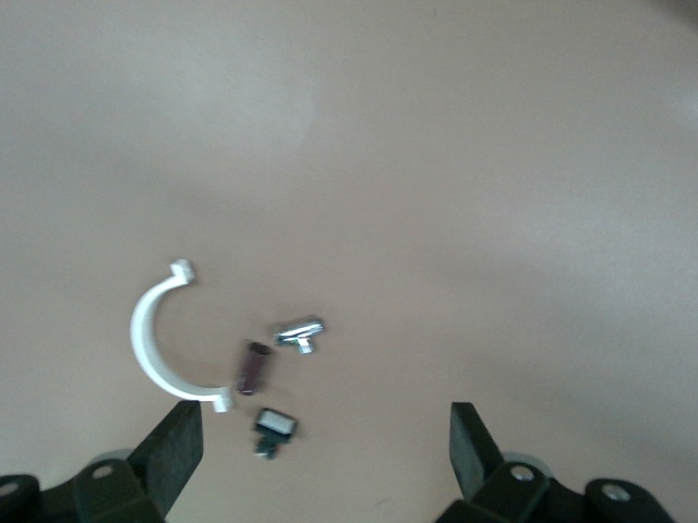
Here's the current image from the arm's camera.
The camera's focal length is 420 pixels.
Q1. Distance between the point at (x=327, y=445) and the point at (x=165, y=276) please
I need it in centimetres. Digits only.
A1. 30.4

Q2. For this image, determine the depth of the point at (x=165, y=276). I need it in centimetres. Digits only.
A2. 53.2

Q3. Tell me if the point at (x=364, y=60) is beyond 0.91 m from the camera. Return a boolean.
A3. False

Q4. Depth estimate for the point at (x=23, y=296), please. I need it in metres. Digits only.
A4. 0.557

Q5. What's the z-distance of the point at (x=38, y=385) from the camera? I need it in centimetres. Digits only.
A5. 58.1

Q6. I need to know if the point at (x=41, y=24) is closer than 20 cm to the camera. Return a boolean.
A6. False

